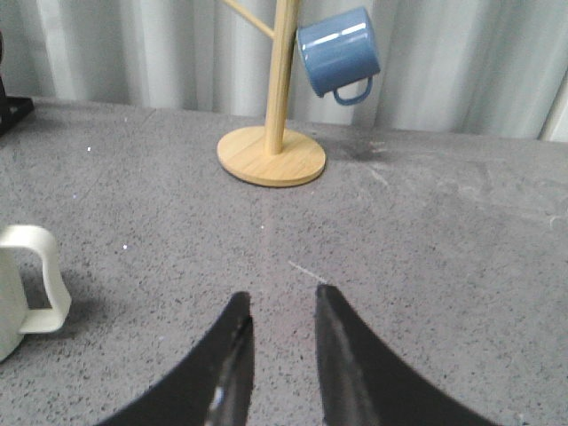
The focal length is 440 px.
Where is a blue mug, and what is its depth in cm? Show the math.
Pixel: (337, 53)
Edges: (306, 73), (376, 48)
Apparent span = √((376 - 306)² + (73 - 48)²) = 74 px
Physical span ≈ 6.8 cm
Depth = focal length × physical span / apparent span = 440 × 6.8 / 74 = 40.4 cm
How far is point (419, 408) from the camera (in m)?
0.06
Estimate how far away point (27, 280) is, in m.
0.33
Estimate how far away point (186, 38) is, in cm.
59.7
